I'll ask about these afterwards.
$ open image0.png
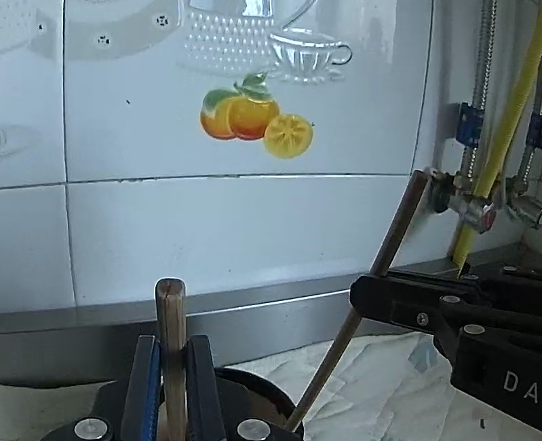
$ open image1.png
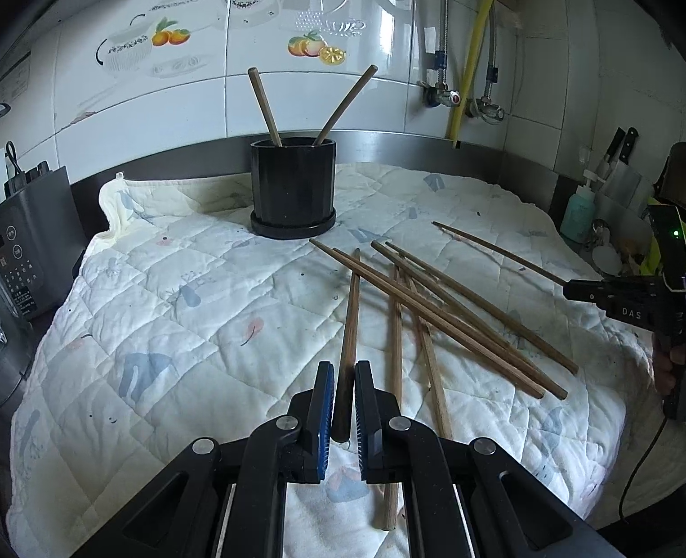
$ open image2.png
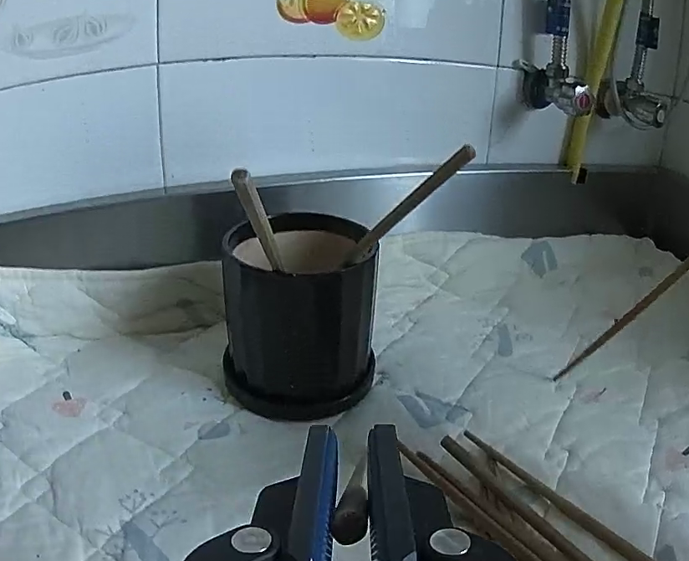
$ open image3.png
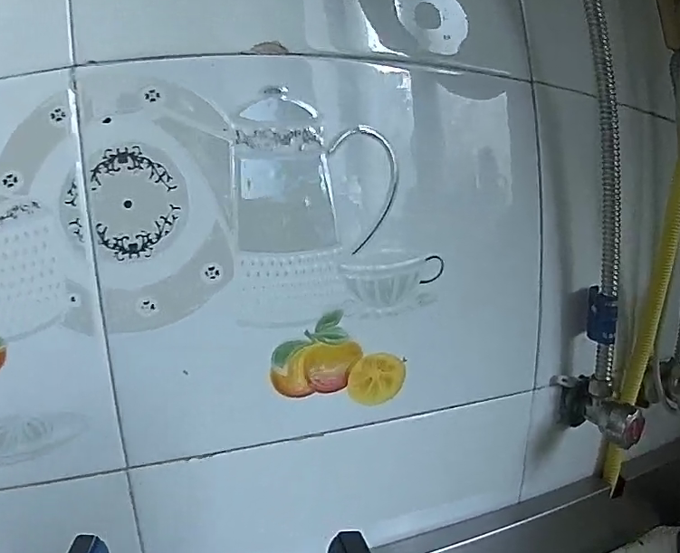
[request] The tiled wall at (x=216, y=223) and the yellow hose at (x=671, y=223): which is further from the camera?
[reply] The yellow hose, it's more distant.
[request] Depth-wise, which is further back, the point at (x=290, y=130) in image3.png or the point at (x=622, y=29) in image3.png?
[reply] I think the point at (x=622, y=29) in image3.png.
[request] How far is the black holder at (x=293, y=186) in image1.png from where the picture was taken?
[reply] Its depth is about 295 millimeters.
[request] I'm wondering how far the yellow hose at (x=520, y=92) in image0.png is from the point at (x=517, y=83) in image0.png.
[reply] It's about 10 millimeters.
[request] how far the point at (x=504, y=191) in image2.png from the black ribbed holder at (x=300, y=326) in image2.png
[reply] Straight line: 312 millimeters.
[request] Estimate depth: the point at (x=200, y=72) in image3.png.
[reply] Its depth is about 311 millimeters.
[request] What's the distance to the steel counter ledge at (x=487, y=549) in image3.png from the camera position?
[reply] I'd estimate 422 millimeters.
